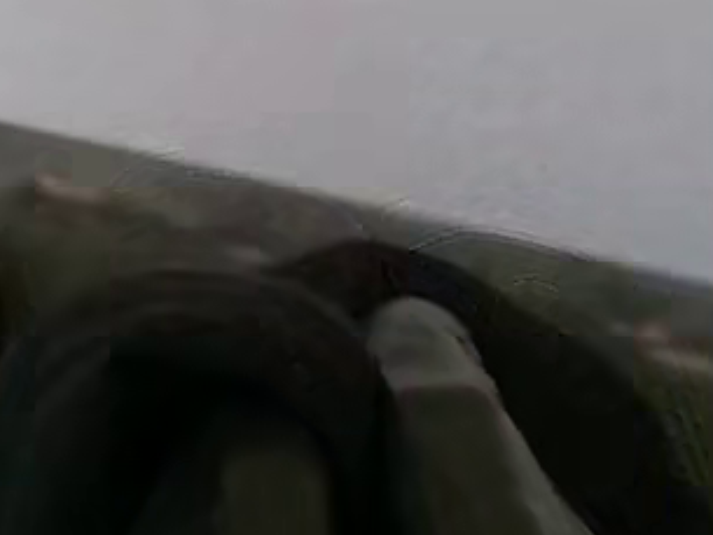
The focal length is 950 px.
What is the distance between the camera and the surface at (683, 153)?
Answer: Looks like 16.1in.
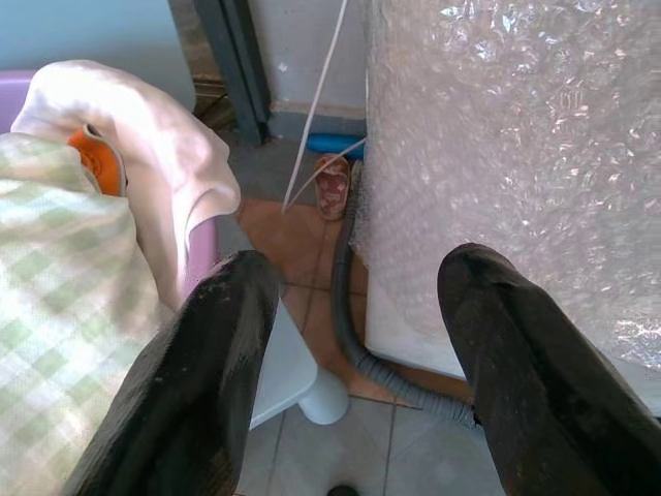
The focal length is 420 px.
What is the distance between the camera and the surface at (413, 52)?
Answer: Looks like 6.5in.
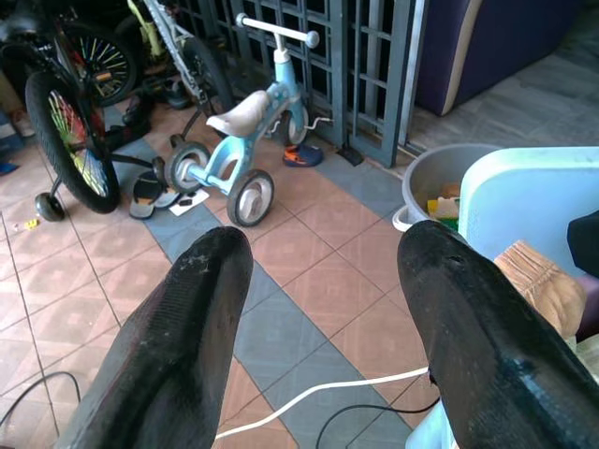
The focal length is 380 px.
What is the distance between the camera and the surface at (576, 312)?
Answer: Looks like 9.7in.
